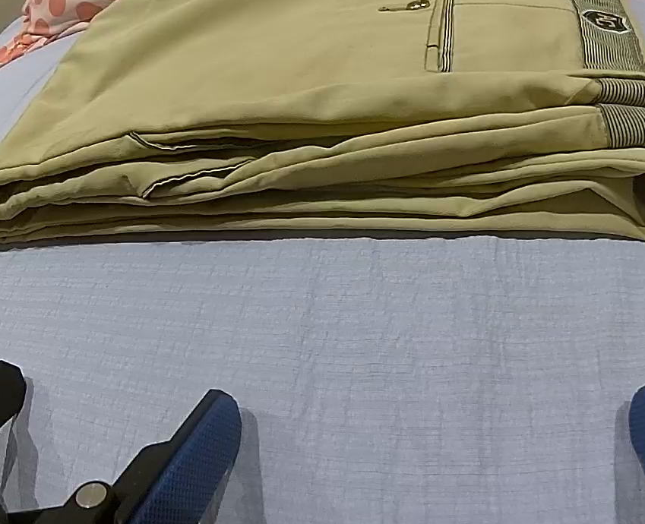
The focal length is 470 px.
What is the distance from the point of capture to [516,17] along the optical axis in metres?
0.187

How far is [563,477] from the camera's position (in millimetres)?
97

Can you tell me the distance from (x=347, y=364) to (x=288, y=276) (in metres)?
0.037

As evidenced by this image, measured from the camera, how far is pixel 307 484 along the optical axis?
11.3 cm

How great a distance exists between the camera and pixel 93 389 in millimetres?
142

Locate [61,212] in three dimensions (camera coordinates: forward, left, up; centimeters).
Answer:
(17.8, 11.4, 2.0)

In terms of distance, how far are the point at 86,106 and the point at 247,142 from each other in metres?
0.129

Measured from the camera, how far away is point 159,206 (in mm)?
167

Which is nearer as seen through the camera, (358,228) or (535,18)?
(358,228)

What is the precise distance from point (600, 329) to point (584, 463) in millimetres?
41

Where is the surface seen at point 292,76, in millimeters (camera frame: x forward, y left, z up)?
(185, 15, 76)

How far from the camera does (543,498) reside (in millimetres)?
96

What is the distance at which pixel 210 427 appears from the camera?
0.102 metres

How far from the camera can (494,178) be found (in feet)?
0.456

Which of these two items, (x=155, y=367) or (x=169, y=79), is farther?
(x=169, y=79)

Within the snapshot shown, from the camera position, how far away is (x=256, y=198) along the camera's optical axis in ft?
0.521

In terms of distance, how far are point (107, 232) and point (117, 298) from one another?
0.032m

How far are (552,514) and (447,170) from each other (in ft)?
0.350

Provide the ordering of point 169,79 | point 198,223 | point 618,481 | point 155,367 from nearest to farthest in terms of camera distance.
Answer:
point 618,481, point 155,367, point 198,223, point 169,79

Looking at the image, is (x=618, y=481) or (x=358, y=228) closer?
(x=618, y=481)

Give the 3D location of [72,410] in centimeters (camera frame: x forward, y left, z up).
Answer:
(13.9, 8.9, -4.9)

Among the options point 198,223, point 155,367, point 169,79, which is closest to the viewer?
point 155,367

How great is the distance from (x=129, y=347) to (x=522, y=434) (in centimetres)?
12.5
